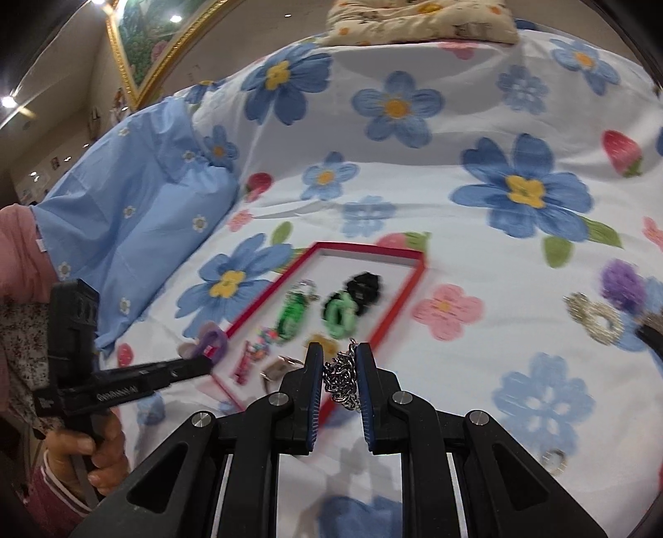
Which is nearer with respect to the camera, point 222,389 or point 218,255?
point 222,389

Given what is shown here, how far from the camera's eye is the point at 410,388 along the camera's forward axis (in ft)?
0.740

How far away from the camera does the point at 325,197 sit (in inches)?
21.00

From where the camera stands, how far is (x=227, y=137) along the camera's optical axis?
623mm

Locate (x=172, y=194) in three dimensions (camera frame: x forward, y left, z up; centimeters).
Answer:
(64.9, 52.1, 28.3)

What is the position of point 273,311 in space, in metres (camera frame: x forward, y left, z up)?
(0.389, 0.099, -0.044)

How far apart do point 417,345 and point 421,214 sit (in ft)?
0.789

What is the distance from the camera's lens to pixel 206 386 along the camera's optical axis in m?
0.305

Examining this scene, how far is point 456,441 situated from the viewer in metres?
0.063

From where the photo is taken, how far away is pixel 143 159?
0.615 metres

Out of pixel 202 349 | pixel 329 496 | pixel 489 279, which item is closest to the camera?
pixel 329 496

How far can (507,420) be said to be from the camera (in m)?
0.163

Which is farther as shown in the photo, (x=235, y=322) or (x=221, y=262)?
(x=221, y=262)

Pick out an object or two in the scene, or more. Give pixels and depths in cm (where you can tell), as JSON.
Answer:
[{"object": "red-rimmed tray", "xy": [365, 247], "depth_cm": 39.1}, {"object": "silver chain ring", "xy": [595, 316]}, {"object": "patterned cushion", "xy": [419, 20]}, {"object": "purple fuzzy band", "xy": [622, 285]}, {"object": "small ring", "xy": [553, 459]}, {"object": "blue pillow", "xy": [137, 206], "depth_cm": 62.3}]

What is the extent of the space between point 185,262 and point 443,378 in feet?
2.189

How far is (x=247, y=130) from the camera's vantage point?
0.577m

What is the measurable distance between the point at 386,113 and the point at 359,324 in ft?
1.360

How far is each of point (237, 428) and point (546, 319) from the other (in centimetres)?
29.5
